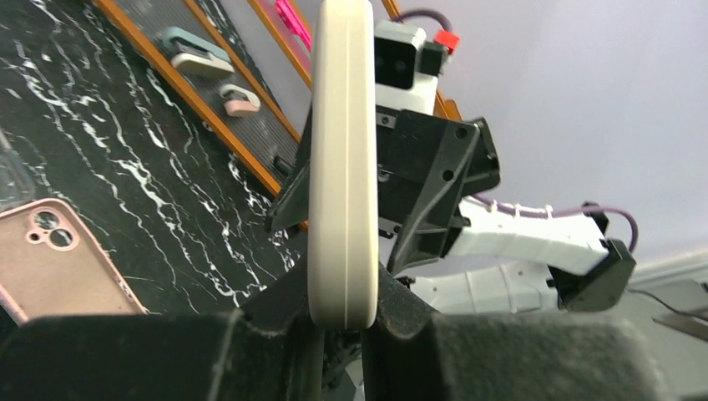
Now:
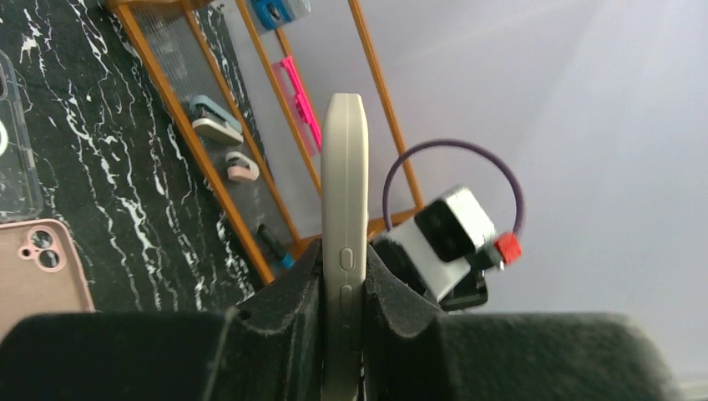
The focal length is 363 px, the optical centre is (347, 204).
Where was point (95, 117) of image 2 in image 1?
[61, 78]
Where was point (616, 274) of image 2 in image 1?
[673, 136]
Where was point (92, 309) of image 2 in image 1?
[120, 278]
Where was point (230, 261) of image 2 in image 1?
[252, 201]
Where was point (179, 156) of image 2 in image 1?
[170, 102]
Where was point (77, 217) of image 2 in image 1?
[77, 190]
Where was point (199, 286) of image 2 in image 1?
[226, 232]
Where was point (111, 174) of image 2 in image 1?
[99, 137]
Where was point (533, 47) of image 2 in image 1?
out of view
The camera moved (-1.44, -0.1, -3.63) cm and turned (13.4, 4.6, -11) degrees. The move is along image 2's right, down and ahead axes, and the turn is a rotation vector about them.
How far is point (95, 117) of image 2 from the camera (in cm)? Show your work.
Same point in image 1: (61, 78)
Lens distortion: small
With the camera's turn undone = (61, 78) rotated by (-13.4, -4.6, 11) degrees = (55, 109)
Disparity in x = 55 - 95 = -40 px
Pixels from centre = 55 - 347 = -292 px
Depth = (focal length * move right - pixels from centre * move ahead) / disparity = (363 * (-1.44) - (-292) * (-3.63)) / (-40) = (-522.72 - 1059.96) / (-40) = -1582.68 / (-40) = 39.6 cm
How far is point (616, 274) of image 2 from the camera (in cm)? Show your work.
Same point in image 1: (673, 136)
Lens distortion: small
With the camera's turn undone = (673, 136) rotated by (-13.4, -4.6, 11) degrees = (623, 280)
Disparity in x = 623 - 616 = 7 px, too small to triangulate
Depth: about 70.3 cm
